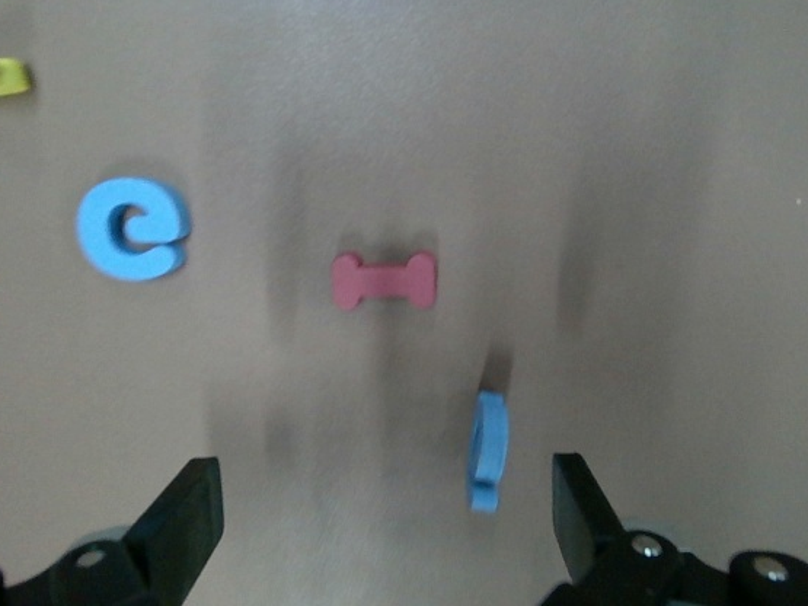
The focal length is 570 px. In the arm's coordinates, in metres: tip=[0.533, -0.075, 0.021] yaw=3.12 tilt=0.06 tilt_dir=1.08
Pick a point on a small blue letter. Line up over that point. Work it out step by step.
Small blue letter: at (486, 452)
Spot straight below the gripper: (394, 421)
Error right in the image ≈ 0.029 m
Error up in the image ≈ 0.000 m
Image right, in the arm's axes = (cos(yaw), sin(yaw)) = (cos(3.12), sin(3.12)) = (-1.000, 0.022)
Image up, in the arm's axes = (-sin(yaw), cos(yaw)) = (-0.022, -1.000)
Move = error right * image right + error up * image up = 0.029 * (-1.000, 0.022) + 0.000 * (-0.022, -1.000) = (-0.029, 0.001) m
New position = tip + move = (0.533, -0.075) + (-0.029, 0.001) = (0.504, -0.074) m
Length of the move = sqrt((-0.029)^2 + 0.001^2) = 0.029 m
Lined up already (within 0.02 m)? 0.029 >= 0.02, so no
